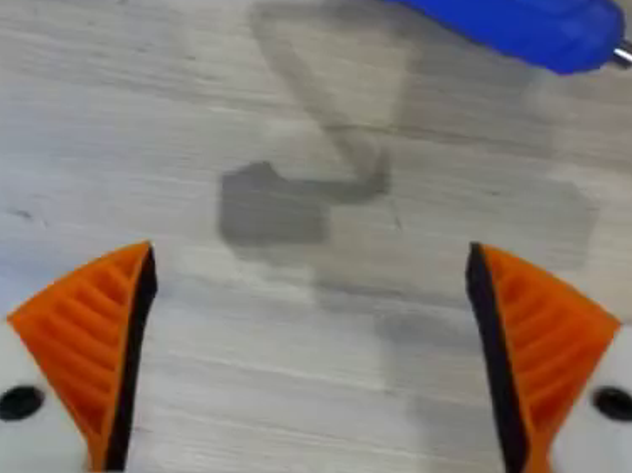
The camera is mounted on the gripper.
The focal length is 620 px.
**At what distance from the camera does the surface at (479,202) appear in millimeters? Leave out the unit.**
322

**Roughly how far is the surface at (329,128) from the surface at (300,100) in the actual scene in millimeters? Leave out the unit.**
20

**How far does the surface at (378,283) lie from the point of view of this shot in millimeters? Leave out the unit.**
338

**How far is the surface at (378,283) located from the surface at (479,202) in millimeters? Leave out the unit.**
69

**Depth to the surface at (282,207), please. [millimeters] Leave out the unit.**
328

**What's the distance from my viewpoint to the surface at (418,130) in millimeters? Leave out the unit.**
313

